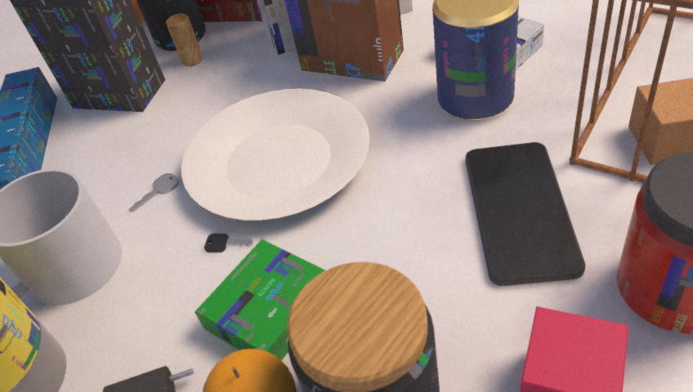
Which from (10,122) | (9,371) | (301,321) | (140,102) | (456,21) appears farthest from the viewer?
(140,102)

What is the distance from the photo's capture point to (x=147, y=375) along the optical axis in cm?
45.0

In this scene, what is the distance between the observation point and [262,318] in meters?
0.463

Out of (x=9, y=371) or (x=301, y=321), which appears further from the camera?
(x=9, y=371)

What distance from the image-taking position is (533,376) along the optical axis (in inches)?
14.66

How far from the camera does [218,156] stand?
0.621m

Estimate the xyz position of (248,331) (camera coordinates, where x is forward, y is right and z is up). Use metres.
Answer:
(0.457, -0.069, -0.097)

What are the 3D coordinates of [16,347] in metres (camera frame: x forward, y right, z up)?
(0.433, -0.222, -0.102)

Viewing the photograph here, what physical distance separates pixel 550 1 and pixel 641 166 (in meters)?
0.276

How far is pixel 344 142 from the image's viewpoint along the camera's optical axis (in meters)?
0.604

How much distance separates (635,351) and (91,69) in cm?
57.3

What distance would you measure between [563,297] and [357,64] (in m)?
0.330

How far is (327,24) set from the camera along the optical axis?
651 millimetres

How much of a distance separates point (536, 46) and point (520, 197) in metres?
0.216

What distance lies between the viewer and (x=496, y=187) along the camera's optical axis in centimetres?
54.0

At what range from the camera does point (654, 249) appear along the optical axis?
394 millimetres

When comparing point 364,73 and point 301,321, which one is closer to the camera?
point 301,321

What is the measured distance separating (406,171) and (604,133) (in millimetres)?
181

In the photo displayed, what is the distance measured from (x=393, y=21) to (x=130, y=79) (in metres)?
0.282

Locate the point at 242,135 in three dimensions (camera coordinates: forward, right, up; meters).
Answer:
(0.641, -0.104, 0.061)

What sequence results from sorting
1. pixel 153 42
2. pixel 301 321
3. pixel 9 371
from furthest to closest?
1. pixel 153 42
2. pixel 9 371
3. pixel 301 321

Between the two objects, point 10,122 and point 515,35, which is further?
point 10,122

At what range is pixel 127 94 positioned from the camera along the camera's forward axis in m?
0.687
